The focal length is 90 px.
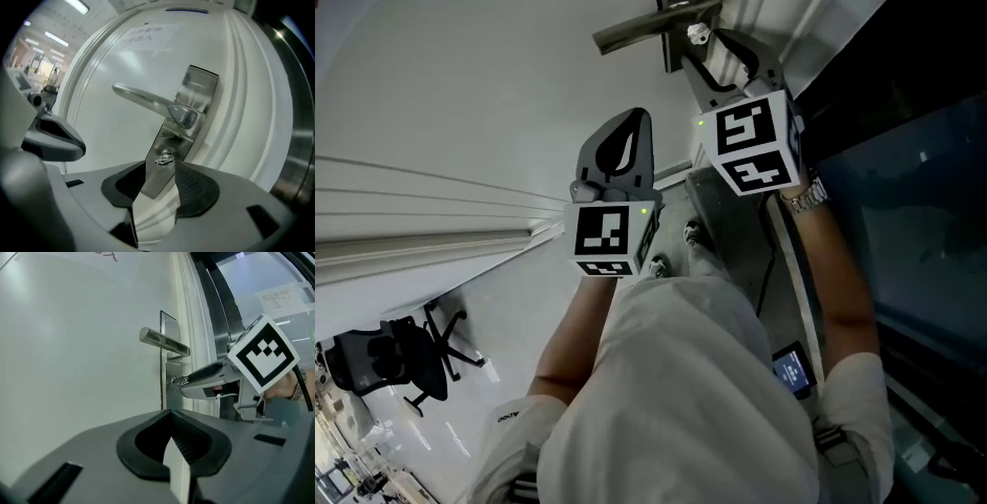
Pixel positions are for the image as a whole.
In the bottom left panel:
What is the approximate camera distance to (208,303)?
1.535ft

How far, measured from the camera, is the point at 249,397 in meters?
0.09

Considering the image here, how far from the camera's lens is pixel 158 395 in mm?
212

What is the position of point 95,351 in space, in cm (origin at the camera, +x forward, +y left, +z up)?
(13.3, 9.9, 3.8)

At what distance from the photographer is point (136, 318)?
0.572ft

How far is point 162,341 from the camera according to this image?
0.453 ft

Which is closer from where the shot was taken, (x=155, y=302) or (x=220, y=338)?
(x=155, y=302)

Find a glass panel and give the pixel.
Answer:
(261, 280)

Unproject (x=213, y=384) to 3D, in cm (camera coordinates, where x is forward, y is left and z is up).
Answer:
(12.0, -7.9, -1.2)

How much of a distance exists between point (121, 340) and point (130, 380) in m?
0.08

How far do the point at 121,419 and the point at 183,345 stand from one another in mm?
178

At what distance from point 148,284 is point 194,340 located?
21.7 cm

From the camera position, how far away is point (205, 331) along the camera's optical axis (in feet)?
0.97

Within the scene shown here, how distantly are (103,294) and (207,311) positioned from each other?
57.3 cm

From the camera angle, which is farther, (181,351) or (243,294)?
(243,294)

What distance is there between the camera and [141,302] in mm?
179

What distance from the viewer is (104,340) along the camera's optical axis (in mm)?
141

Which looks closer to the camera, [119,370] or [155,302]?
[119,370]
